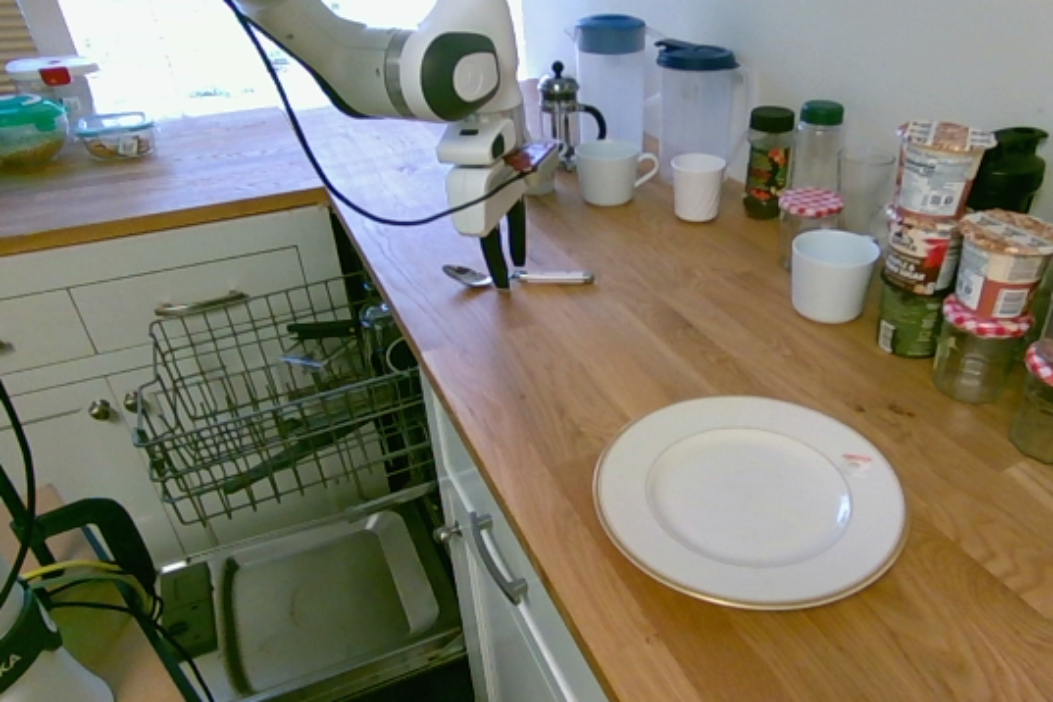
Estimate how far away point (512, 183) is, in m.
0.918
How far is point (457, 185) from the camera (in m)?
0.831
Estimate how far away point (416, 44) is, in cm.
73.0
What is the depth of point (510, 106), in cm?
84.4
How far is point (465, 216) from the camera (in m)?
0.843
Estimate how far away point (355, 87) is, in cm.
76.9
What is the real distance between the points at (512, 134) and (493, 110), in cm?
3.4
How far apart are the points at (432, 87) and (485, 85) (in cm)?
6.4
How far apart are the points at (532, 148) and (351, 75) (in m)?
0.260
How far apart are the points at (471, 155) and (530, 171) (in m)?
0.163
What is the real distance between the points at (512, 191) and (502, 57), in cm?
16.0
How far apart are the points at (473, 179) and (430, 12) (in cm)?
16.9
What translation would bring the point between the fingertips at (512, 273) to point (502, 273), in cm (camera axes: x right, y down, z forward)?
-0.4, 0.6, -5.1
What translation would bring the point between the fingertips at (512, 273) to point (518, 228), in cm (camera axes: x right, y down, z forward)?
0.8, -5.9, 0.1
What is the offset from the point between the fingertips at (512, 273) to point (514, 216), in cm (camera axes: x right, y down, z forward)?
0.4, -7.3, -0.7
